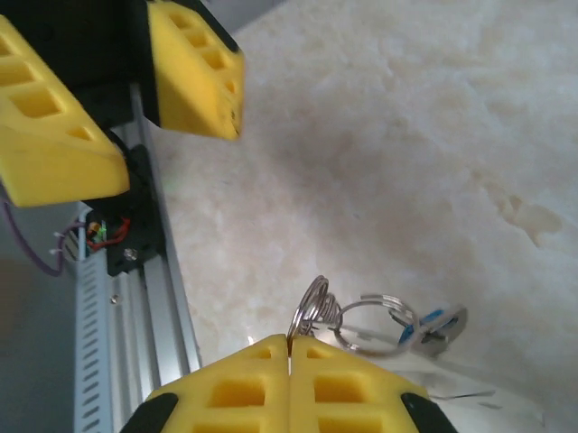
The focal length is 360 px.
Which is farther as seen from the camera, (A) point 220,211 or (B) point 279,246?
(A) point 220,211

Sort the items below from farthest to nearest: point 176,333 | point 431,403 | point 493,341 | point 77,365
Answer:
point 77,365, point 176,333, point 493,341, point 431,403

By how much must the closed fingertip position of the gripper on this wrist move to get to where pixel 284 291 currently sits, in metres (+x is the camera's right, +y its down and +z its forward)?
(-0.005, 0.025, 0.206)

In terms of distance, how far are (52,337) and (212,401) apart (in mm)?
396

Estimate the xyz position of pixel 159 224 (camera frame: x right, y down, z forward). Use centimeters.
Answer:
(-14.6, 0.4, 39.8)

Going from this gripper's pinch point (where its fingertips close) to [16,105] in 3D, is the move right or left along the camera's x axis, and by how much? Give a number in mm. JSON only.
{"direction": "left", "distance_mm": 77}

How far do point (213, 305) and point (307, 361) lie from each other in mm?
258

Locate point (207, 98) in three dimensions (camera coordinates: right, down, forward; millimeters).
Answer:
(-33, -48, 141)

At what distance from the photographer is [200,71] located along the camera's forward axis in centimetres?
13.6

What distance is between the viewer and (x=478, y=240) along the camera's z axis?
0.857 ft

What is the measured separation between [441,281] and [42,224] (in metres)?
0.515

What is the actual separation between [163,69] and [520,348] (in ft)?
0.832

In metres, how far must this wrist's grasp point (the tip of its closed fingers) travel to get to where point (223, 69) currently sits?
0.111

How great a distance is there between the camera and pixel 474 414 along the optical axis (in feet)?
0.686

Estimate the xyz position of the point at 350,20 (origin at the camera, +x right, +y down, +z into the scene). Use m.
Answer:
(0.083, -0.271, 0.476)

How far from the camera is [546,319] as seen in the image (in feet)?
0.722

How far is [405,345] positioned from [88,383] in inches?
11.18

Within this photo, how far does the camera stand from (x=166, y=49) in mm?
145

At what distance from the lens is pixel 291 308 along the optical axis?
0.289 meters

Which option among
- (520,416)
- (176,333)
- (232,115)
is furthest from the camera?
(176,333)

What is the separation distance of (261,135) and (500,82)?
0.817 feet

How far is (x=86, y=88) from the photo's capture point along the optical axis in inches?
6.35

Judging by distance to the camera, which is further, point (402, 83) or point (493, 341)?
point (402, 83)

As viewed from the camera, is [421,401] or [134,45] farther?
[134,45]

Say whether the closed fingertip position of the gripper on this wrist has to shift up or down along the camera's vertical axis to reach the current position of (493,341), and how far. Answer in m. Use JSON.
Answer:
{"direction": "down", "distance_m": 0.042}

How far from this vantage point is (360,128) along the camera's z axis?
36.5 centimetres

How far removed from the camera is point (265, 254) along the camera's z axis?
0.327 metres
